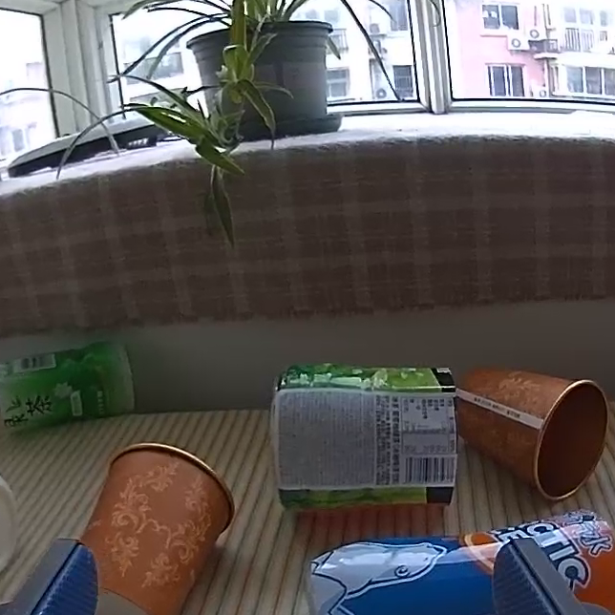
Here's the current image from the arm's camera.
- How much is the distance from the blue bottle @ <432, 612> to the green-labelled bottle @ <367, 437>? No need to be exact.
- Around 11 cm, point to point.
- will need to grip the green-labelled bottle @ <367, 437>, how wide is it
No need to be exact.
- The green-labelled bottle @ <367, 437>: about 9 cm.
- Give the depth of the blue bottle @ <432, 612> relative to the camera. No need to be exact.
- That's 20 cm.
- Quick one: depth of the green-labelled bottle @ <367, 437>? No need to be exact.
- Close to 30 cm.
